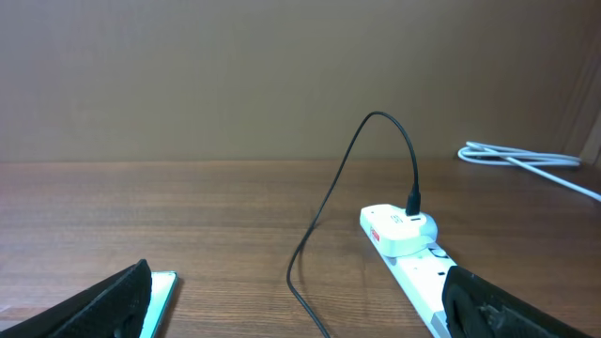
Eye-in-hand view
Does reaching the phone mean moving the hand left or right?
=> left
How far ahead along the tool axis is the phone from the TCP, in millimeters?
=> 180 mm
